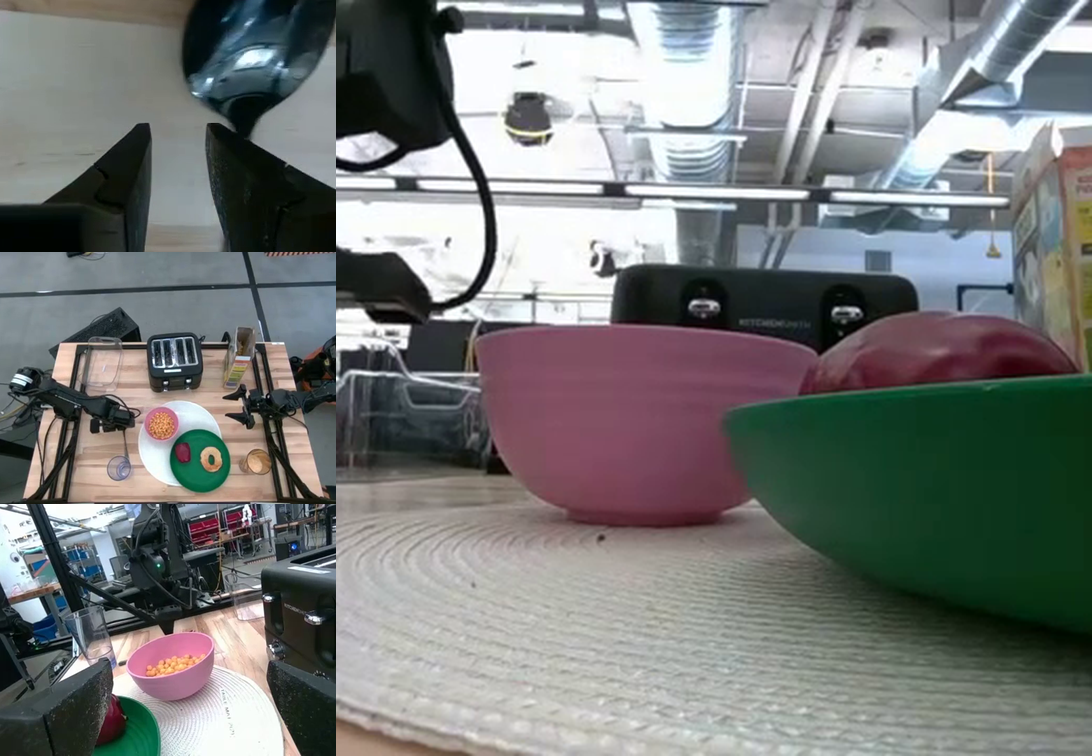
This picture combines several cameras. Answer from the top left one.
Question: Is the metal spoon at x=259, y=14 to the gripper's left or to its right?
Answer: right

